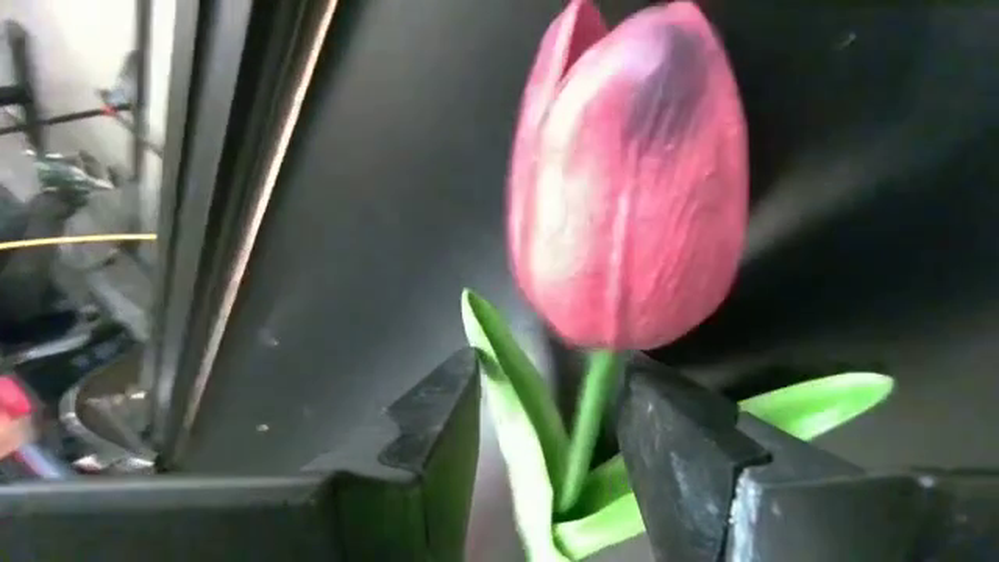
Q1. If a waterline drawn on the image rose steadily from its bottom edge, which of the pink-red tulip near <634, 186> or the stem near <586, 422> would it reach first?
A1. the stem

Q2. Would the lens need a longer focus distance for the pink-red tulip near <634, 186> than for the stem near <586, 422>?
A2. no

